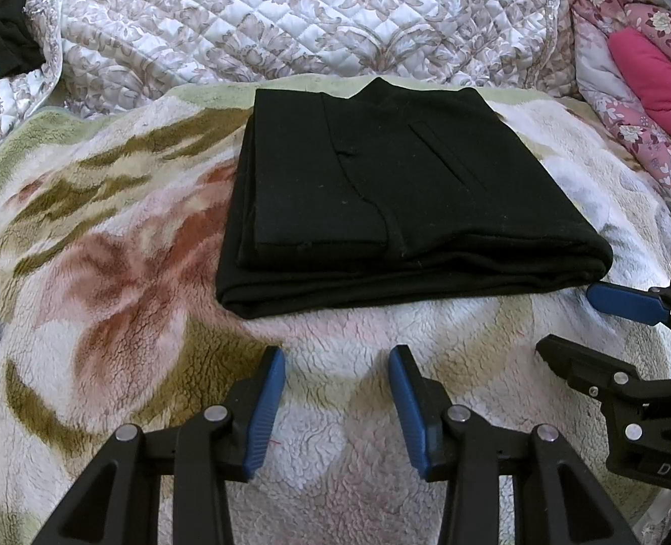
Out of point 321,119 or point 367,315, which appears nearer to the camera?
point 367,315

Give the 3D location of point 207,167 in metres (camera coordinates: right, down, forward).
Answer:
(-0.103, -0.084, 0.224)

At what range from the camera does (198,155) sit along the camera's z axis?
23.7cm

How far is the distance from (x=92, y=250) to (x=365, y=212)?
178 millimetres

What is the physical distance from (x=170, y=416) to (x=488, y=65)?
54.8 centimetres

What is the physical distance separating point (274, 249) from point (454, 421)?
3.25 inches

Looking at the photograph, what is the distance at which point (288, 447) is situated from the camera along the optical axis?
100mm

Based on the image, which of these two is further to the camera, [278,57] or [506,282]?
[278,57]

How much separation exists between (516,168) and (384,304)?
0.449 ft

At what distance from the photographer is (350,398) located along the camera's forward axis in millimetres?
113

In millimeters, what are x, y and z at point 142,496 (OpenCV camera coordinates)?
(-47, 54, 49)

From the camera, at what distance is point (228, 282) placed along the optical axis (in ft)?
0.404

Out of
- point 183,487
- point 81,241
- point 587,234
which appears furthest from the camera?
point 81,241

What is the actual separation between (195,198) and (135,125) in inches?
5.00

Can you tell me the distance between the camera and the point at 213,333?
0.419ft

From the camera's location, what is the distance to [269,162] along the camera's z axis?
16.0cm

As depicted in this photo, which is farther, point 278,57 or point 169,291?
point 278,57

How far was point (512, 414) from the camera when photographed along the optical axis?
104 mm

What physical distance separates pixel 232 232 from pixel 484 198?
129 mm

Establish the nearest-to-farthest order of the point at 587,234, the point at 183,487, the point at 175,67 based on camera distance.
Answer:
the point at 183,487 < the point at 587,234 < the point at 175,67

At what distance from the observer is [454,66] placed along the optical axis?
0.361 m

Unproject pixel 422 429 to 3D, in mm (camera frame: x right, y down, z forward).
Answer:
(23, 41, 72)

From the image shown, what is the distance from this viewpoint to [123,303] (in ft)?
0.495
